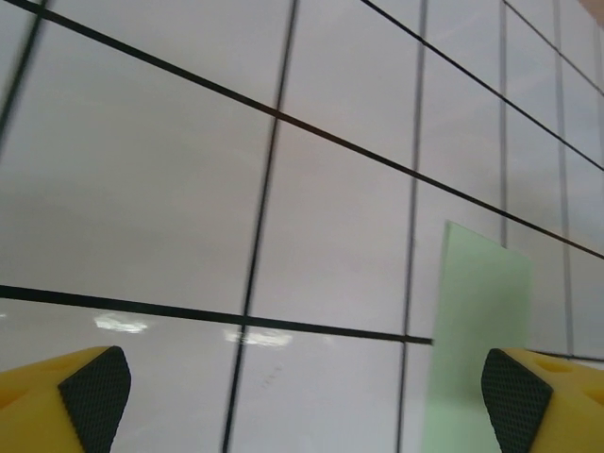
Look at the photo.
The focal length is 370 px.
Q1. Which direction and how far sideways to align the fingertips with the paper at <481, 311>? Roughly is fine.
A1. 12 cm to the right

Q2. please estimate depth for the paper at <481, 311>
Roughly is fine.
A2. roughly 25 cm

